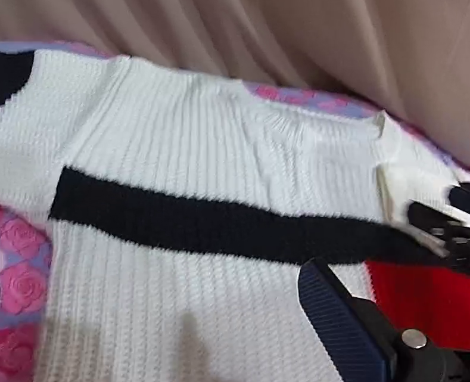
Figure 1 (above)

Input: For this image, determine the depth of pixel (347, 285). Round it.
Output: 26 cm.
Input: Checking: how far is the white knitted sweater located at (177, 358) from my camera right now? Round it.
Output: I'd say 17 cm.
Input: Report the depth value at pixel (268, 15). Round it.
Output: Maybe 43 cm.
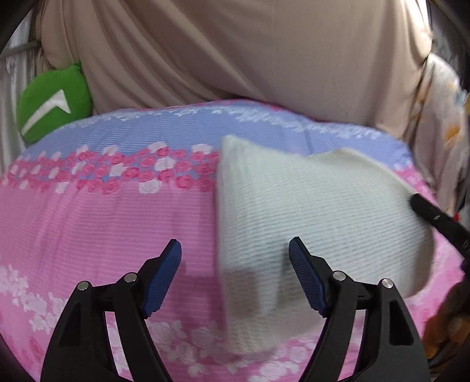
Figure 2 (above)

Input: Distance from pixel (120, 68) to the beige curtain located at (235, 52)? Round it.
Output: It's about 38 cm.
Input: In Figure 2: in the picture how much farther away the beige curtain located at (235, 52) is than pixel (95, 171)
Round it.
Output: About 13 cm.
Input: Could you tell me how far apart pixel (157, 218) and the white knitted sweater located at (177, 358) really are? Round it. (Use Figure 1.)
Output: Estimated: 9 cm.
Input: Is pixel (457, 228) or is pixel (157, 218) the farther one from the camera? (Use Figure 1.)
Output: pixel (457, 228)
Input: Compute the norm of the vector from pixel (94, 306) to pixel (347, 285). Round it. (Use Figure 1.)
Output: Around 18 cm, point to point.
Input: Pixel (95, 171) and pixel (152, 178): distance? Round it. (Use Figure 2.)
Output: About 13 cm.
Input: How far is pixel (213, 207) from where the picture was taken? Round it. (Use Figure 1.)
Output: I'd say 26 cm.
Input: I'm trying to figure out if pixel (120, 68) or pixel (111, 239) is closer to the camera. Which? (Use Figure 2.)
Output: Pixel (111, 239) is nearer the lens.
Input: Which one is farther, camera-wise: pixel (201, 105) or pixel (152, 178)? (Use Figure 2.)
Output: Pixel (201, 105) sits farther back.
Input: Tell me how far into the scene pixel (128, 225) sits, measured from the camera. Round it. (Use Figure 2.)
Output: Depth: 22 cm.
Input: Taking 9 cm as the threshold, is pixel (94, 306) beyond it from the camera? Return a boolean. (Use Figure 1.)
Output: true
